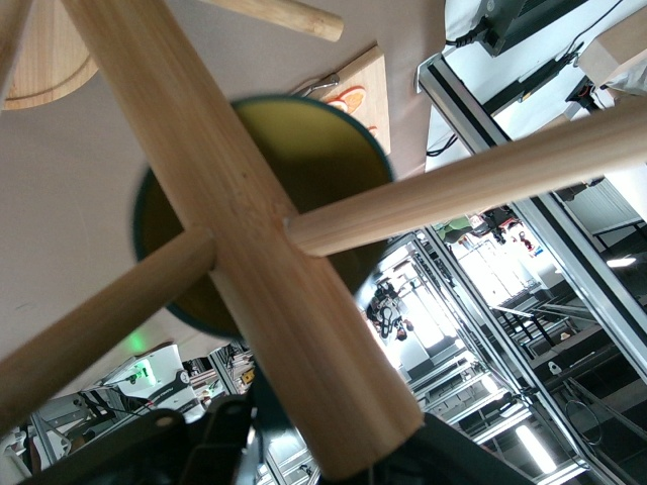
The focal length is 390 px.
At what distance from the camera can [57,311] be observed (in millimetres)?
610

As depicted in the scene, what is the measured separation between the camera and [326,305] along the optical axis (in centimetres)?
7.9

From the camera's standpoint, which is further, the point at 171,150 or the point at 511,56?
the point at 511,56

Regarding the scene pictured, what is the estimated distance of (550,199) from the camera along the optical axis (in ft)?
1.73

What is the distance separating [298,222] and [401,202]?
0.072ft

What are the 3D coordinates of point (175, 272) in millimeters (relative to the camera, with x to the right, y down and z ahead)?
(-30, 5, 77)

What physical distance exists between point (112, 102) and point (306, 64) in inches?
8.07

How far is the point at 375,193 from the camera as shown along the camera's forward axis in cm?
7.8

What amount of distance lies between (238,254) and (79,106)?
0.32m

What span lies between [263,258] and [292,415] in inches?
1.25

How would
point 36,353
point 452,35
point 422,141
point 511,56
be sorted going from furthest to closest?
point 422,141 → point 511,56 → point 452,35 → point 36,353

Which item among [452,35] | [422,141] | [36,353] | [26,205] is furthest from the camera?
[422,141]

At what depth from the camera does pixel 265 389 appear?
119 mm

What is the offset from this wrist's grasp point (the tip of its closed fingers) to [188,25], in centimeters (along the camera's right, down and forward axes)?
(-10.1, -24.0, 14.7)

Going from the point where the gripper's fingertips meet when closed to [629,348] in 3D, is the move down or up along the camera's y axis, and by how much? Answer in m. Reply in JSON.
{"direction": "down", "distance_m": 0.064}

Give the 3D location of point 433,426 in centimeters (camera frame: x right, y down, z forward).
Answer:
(2.6, 4.5, 9.7)

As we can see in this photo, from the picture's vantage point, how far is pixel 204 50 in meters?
0.34

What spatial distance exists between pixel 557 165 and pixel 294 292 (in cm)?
5.2

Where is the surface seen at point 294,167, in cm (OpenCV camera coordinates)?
(-1.1, -2.8, 13.7)

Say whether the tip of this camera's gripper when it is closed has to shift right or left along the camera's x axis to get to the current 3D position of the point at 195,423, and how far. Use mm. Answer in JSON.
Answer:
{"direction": "left", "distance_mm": 30}

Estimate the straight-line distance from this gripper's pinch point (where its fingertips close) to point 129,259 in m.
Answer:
0.52

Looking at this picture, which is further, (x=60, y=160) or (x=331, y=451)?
(x=60, y=160)

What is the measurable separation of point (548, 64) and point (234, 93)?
0.89 meters

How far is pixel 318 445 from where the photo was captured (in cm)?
7.4

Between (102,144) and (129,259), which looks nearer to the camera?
(102,144)

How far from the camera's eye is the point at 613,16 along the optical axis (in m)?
0.92

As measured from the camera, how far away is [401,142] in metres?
0.82
